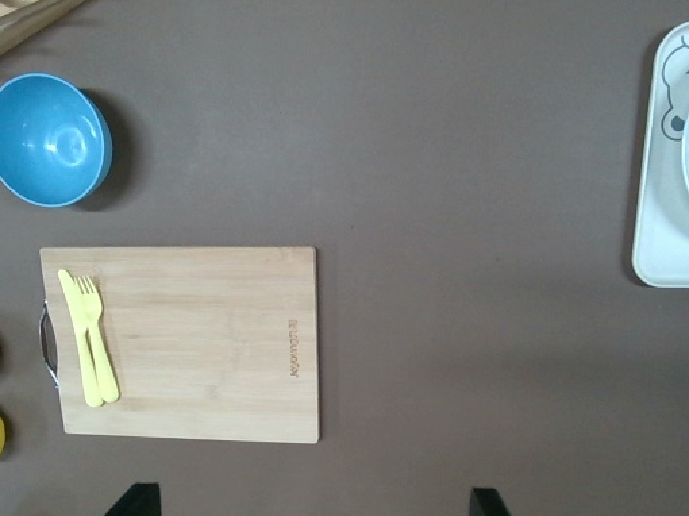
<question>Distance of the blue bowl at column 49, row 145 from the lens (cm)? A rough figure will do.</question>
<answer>58 cm</answer>
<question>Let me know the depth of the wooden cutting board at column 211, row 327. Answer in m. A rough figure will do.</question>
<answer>0.62 m</answer>
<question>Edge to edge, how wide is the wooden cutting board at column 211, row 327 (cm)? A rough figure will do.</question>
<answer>32 cm</answer>
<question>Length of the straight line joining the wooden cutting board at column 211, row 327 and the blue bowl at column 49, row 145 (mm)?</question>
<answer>272 mm</answer>
